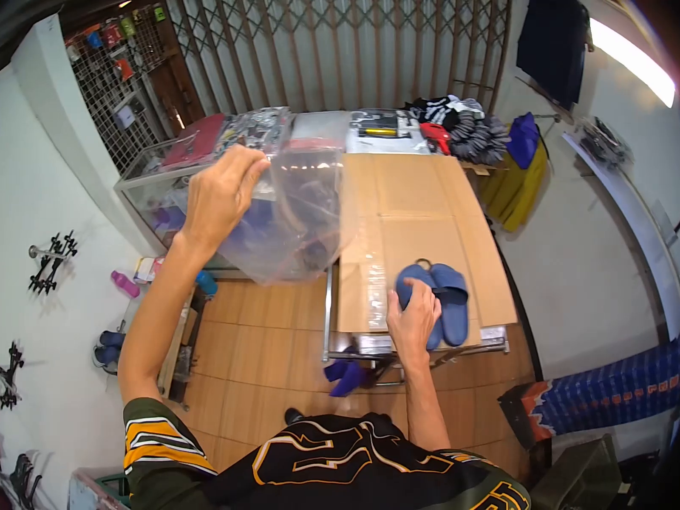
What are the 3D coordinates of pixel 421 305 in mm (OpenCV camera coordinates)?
(145, 88, 441)

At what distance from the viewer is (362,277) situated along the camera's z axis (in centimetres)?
70.0

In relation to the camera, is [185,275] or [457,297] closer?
[185,275]

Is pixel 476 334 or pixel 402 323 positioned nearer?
pixel 402 323

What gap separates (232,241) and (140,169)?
2.554 ft

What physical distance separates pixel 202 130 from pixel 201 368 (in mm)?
1441

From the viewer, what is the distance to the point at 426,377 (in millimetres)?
402

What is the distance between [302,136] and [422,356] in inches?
45.81

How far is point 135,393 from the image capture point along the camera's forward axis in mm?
242

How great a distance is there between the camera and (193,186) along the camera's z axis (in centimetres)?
26.6

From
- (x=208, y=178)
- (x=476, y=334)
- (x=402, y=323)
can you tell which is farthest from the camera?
(x=476, y=334)

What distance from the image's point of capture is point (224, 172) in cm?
25.1

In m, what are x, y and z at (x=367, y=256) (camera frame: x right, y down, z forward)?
(0.077, 0.003, 0.736)

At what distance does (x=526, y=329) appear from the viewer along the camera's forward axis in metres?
1.413

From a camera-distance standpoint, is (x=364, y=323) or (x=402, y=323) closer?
(x=402, y=323)

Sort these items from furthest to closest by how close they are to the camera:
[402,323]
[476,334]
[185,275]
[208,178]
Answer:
[476,334]
[402,323]
[185,275]
[208,178]

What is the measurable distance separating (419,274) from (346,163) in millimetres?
540

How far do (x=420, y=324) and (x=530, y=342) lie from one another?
1579mm

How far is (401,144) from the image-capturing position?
1.061 meters

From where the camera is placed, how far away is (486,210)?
5.575 feet

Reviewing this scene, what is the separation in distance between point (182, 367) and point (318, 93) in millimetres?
2271

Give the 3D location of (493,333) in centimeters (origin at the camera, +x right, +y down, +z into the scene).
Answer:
(41.6, 20.3, 58.9)

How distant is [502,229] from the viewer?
1.650 meters
